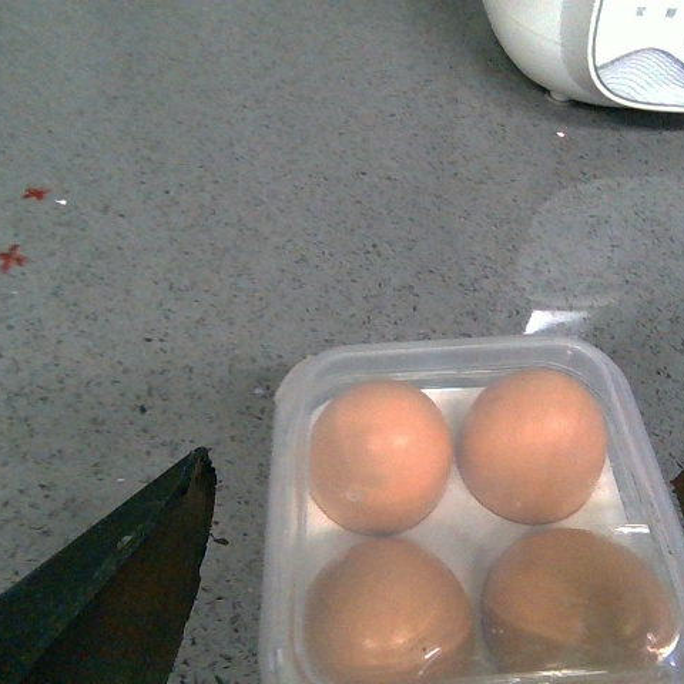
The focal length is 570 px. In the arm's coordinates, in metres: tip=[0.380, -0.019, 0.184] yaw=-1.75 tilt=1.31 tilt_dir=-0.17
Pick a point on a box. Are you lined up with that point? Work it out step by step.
Box: pixel (438, 352)
Spot straight below the gripper: (436, 564)
Error right in the image ≈ 0.003 m
Error up in the image ≈ 0.051 m
Image right, in the arm's axes = (cos(yaw), sin(yaw)) = (cos(-1.75), sin(-1.75)) = (-0.178, -0.984)
Image up, in the arm's axes = (-sin(yaw), cos(yaw)) = (0.984, -0.178)
Move = error right × image right + error up × image up = 0.003 × (-0.178, -0.984) + 0.051 × (0.984, -0.178) = (0.050, -0.012) m
Goal = tip + move = (0.380, -0.019) + (0.050, -0.012) = (0.430, -0.031) m
Length of the move = √(0.050² + (-0.012)²) = 0.051 m
Lined up (within 0.02 m)? 0.051 ≥ 0.02, so no
